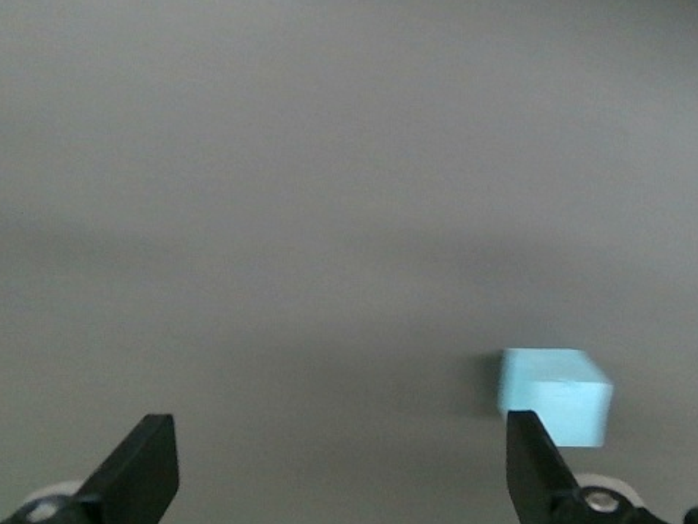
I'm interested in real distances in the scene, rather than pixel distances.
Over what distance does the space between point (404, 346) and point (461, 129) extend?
188 millimetres

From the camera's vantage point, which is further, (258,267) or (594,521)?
(258,267)

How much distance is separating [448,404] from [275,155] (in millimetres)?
264

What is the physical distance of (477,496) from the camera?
0.540 m

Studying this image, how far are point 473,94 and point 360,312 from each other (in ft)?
0.651

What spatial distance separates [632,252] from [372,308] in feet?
0.740

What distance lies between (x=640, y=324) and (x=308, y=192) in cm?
31.1

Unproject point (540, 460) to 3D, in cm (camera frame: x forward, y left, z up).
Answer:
(12.2, -4.1, -4.3)

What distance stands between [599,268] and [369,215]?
201mm

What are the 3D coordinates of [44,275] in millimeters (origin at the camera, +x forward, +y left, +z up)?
(466, 243, -11)

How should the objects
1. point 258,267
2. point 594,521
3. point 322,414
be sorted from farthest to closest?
point 322,414 → point 258,267 → point 594,521

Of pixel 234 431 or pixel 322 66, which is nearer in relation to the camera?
pixel 322 66

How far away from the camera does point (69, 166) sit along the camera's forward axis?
17.27 inches

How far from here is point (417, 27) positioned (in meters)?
0.409

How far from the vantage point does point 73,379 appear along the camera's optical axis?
0.495 m

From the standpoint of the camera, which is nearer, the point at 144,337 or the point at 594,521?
the point at 594,521

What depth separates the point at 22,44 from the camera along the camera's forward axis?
0.411m

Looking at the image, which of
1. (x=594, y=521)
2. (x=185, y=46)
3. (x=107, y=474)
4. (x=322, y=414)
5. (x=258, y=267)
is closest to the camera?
(x=594, y=521)

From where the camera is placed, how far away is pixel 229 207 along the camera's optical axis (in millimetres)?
450

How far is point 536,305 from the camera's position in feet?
1.575

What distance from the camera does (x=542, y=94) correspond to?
425mm

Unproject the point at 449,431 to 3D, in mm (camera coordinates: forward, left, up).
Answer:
(517, -92, -153)

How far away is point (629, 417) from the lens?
51.7cm
